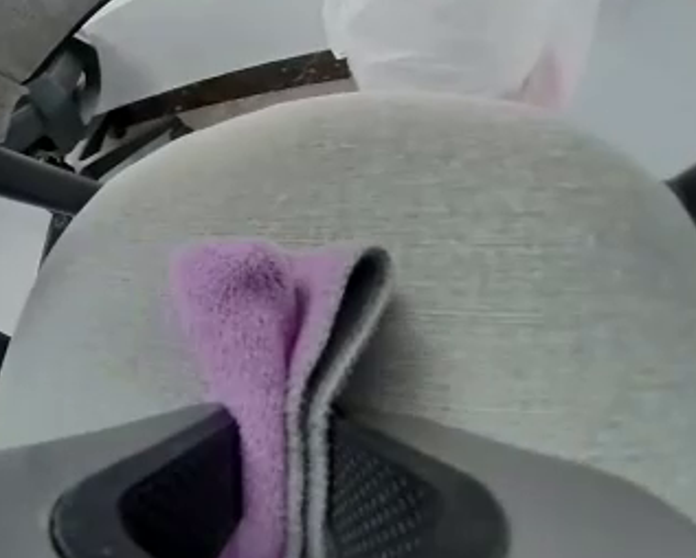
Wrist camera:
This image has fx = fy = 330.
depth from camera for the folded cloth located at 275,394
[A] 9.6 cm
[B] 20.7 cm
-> [A] 9.6 cm
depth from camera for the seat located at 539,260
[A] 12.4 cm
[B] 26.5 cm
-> [A] 12.4 cm
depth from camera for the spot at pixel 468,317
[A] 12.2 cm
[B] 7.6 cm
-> [A] 12.2 cm
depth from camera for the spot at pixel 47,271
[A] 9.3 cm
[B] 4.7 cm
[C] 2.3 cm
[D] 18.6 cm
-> [D] 18.6 cm
